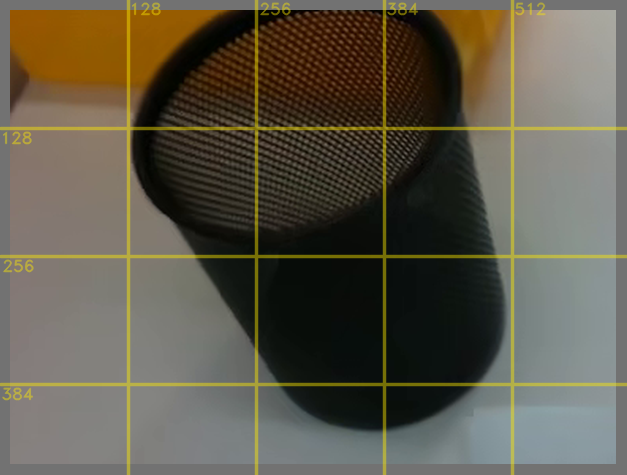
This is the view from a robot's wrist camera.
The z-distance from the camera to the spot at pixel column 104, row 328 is 341 mm.
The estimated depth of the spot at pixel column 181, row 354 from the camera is 325 mm.
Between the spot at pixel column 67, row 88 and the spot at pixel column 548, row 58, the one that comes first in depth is the spot at pixel column 548, row 58.
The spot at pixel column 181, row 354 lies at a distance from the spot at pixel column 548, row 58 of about 171 mm.
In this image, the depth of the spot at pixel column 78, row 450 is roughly 314 mm.
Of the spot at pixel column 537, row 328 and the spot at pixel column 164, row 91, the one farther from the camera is the spot at pixel column 537, row 328.
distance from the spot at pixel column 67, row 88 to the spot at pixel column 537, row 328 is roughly 238 mm
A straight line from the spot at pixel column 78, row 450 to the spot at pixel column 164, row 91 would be 131 mm long.
